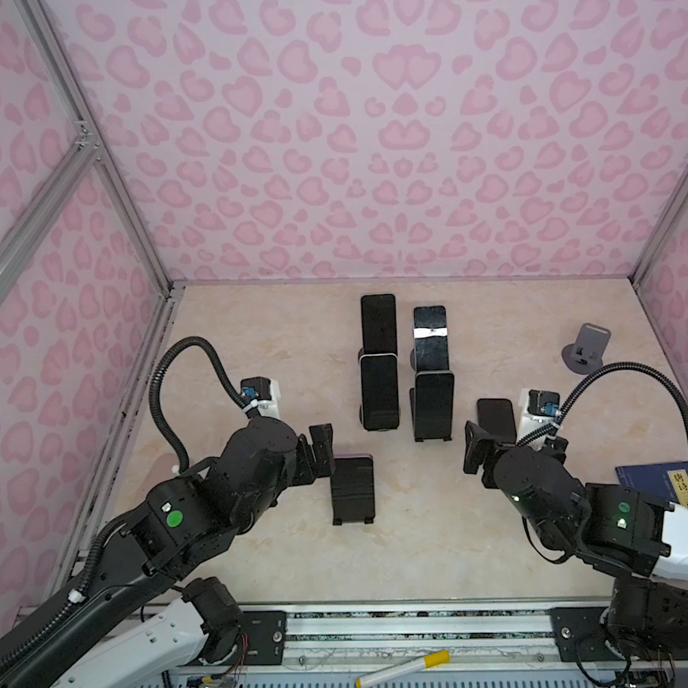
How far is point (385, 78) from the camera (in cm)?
90.2
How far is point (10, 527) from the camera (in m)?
0.757
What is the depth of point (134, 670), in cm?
55.0
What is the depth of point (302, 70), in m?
0.888
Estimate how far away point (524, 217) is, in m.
1.132
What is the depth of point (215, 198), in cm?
107.8
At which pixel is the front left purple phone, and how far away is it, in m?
(351, 482), 0.804 m
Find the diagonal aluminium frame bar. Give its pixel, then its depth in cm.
(80, 153), 89.2 cm
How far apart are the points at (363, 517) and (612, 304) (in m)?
0.783
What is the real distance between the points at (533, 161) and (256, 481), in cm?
84.2
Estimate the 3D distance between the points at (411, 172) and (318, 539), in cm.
73.2
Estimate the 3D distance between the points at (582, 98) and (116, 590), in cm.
102.8
